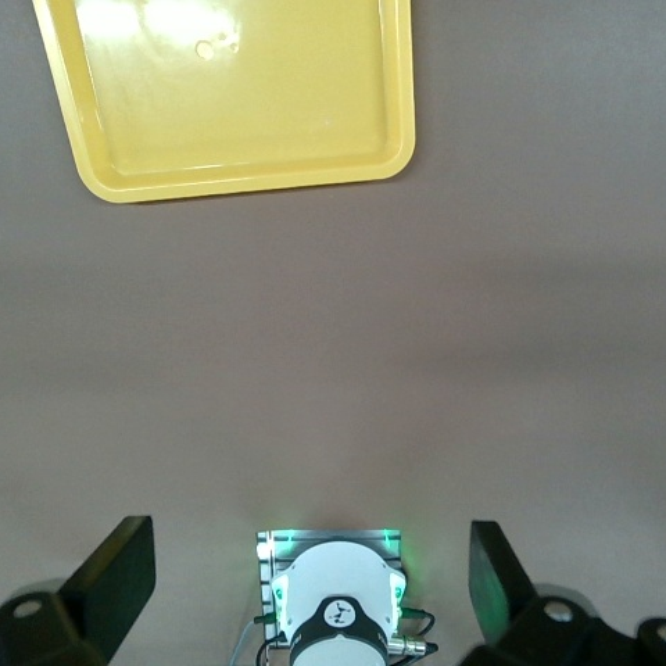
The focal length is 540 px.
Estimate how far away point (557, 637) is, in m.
0.097
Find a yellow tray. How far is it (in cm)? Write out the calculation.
Pixel: (193, 97)
Edge pixels: (60, 101), (412, 101)
Span in the image = 412 − 60 = 352 px
Actual span ≈ 33.5 cm
Distance from the camera = focal length × actual span ÷ span in the image = 540 × 33.5 ÷ 352 = 51.4 cm
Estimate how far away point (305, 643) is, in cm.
60.8
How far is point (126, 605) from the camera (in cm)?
13.1
